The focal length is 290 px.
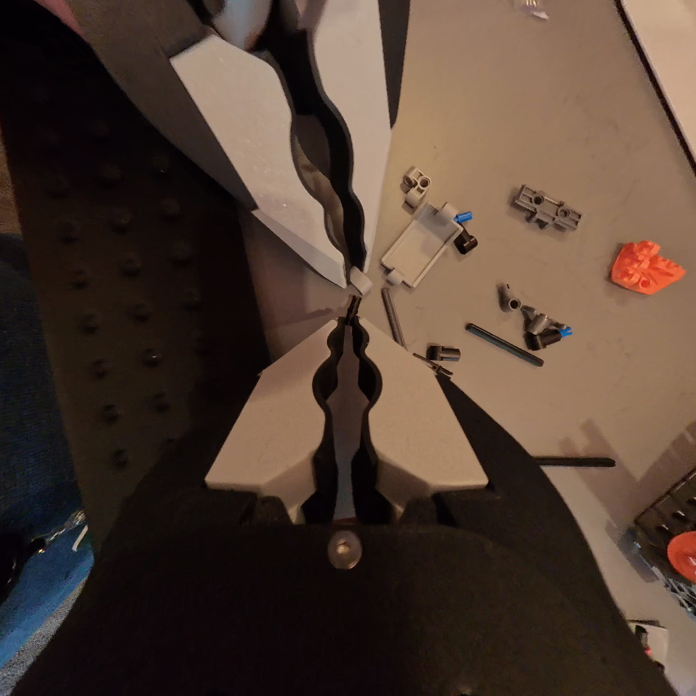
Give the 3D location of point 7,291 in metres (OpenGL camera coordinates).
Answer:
(-0.161, 0.027, -0.138)

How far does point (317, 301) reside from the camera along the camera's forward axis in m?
0.162

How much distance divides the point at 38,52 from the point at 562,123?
273 millimetres

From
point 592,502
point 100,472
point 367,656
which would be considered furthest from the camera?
point 592,502

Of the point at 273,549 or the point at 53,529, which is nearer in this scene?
the point at 273,549

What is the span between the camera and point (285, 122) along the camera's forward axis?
0.092 metres

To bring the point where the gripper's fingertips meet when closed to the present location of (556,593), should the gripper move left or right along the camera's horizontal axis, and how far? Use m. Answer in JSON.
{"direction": "right", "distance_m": 0.031}

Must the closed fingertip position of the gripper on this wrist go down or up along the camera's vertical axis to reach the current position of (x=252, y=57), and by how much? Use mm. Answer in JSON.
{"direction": "up", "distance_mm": 65}

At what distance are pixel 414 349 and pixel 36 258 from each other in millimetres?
189

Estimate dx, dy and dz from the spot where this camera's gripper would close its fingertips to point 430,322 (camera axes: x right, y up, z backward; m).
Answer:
(0.046, -0.001, -0.012)

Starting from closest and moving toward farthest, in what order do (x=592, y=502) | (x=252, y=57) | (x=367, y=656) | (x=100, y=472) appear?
1. (x=367, y=656)
2. (x=252, y=57)
3. (x=100, y=472)
4. (x=592, y=502)

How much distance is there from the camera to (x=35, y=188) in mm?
136

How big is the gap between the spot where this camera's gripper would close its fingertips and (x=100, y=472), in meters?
0.136

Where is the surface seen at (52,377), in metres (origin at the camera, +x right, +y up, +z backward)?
(-0.139, -0.014, -0.138)

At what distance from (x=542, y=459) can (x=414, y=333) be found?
0.099m

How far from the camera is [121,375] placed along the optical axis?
13.5 centimetres

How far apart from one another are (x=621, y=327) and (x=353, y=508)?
18.4cm

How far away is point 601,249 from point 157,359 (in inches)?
9.70

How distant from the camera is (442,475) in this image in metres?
0.065

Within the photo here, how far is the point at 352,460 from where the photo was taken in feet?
0.526

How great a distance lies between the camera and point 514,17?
6.68 inches

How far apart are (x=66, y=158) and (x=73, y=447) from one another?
135 mm

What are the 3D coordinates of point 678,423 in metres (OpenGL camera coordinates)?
(0.191, -0.044, -0.169)

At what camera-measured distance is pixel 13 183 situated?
13.6 cm

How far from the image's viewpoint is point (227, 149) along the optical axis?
0.293 feet

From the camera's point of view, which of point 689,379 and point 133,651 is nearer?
point 133,651

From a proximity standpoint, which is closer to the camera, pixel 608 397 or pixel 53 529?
pixel 53 529
